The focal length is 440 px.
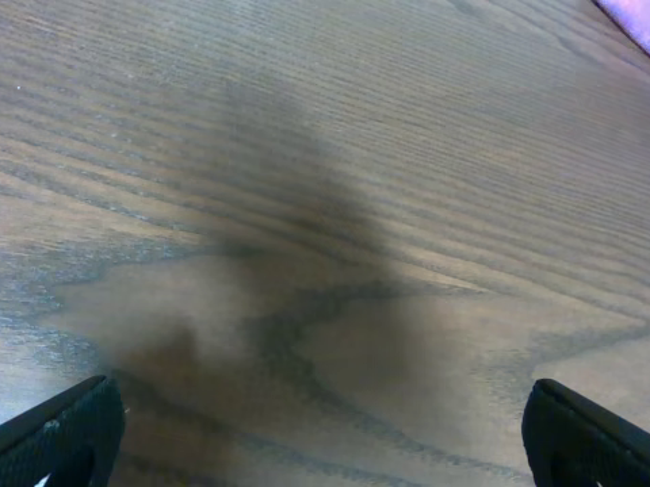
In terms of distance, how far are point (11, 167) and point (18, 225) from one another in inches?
0.92

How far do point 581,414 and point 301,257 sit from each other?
0.12m

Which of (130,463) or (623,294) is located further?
(623,294)

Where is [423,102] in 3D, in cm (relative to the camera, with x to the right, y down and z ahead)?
(5.2, -7.5, 23.5)

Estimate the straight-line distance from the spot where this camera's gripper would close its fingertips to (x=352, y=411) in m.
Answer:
0.08

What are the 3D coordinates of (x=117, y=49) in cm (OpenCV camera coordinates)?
(-9.1, -8.5, 18.9)

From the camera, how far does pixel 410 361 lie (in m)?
0.18

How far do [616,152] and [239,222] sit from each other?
239 millimetres

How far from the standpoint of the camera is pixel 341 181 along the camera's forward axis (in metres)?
0.20

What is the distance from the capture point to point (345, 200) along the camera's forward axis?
0.651 feet

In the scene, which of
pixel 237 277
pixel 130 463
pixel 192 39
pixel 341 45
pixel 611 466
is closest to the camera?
pixel 611 466

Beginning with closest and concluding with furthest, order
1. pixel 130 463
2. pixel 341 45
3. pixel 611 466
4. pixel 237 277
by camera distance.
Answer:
pixel 611 466 → pixel 130 463 → pixel 237 277 → pixel 341 45

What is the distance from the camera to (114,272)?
0.517 ft

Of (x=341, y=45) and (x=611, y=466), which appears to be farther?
(x=341, y=45)

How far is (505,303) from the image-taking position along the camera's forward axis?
206mm

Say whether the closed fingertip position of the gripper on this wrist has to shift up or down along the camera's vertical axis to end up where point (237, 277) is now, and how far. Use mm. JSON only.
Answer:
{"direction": "up", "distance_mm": 20}

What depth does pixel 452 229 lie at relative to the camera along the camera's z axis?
212mm

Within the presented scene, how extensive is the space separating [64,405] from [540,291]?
0.21 m

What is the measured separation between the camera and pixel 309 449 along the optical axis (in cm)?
15.8

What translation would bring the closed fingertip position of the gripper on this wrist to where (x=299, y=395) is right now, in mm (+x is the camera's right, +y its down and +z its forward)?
(-7, 23, 68)

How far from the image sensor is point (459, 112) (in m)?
0.24

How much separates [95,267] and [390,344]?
11.7cm

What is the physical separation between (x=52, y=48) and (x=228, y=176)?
9.0cm

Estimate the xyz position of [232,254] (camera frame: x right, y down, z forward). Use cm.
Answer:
(-3.7, 0.5, 17.4)

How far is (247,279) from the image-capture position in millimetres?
172

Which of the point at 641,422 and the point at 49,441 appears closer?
the point at 49,441

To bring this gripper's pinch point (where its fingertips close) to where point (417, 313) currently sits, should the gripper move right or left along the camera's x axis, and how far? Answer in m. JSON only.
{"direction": "right", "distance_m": 0.042}
